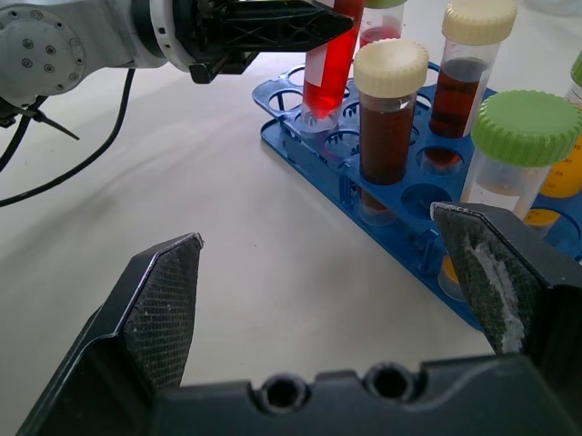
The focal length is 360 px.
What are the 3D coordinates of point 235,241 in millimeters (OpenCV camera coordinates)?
(-36, 17, 253)

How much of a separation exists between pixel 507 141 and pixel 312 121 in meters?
0.145

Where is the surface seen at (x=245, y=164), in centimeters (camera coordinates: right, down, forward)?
(-3.4, -4.4, 30.2)

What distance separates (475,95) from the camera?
0.682 feet

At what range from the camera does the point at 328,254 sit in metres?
0.243

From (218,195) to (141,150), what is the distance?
94 millimetres

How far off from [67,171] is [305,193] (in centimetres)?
20.4

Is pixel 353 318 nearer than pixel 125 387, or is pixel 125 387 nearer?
pixel 125 387

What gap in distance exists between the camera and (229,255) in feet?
0.804

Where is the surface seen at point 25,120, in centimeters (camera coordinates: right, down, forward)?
(-19.5, -7.3, 26.4)

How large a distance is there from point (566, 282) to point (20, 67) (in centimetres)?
26.7

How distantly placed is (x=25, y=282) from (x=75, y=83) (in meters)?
0.138

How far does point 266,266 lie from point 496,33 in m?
0.182

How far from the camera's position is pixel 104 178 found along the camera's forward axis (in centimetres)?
29.7

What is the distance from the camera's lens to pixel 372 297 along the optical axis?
0.728 feet

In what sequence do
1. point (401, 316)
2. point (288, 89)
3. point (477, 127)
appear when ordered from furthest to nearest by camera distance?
point (288, 89)
point (401, 316)
point (477, 127)

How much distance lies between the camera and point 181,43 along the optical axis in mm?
212

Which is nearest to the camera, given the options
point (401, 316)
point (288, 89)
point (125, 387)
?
point (125, 387)

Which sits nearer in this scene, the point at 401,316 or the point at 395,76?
the point at 395,76

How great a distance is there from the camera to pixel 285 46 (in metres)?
0.205

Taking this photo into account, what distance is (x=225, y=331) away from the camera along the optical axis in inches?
8.29

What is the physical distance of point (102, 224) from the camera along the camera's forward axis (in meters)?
0.268

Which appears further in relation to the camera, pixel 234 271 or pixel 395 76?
pixel 234 271
